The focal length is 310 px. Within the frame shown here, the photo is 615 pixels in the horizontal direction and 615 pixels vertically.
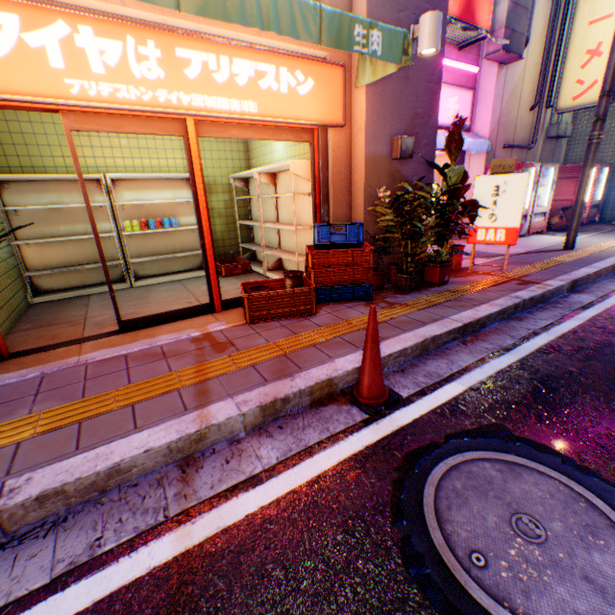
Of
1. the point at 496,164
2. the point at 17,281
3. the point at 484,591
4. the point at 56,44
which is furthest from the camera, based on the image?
the point at 496,164

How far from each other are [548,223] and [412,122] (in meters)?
8.89

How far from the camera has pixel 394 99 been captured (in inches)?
179

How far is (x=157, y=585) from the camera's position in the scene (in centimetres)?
146

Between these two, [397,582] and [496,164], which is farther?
[496,164]

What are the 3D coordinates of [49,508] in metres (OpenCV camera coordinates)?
(-1.48, 1.16, 1.77)

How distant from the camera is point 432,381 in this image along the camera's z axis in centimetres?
291

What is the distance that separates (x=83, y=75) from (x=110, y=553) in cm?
386

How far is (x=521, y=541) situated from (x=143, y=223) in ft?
21.4

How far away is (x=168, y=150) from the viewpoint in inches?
239

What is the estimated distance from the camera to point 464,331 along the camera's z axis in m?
3.68

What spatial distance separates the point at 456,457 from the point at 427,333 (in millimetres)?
1547

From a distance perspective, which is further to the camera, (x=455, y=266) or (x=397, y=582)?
(x=455, y=266)

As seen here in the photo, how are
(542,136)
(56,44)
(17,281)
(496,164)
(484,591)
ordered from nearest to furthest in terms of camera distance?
(484,591), (56,44), (17,281), (496,164), (542,136)

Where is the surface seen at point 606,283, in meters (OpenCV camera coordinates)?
(5.27, -0.41, 5.41)

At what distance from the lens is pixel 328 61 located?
4.08 metres

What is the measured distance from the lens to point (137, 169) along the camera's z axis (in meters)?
5.88

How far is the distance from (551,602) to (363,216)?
441cm

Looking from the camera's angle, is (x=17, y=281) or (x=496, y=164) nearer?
(x=17, y=281)

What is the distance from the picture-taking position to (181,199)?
20.7 feet

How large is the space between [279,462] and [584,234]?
11918mm

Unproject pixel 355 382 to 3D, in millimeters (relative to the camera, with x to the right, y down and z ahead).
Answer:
(446, 707, 2881)

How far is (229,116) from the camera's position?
3631 mm
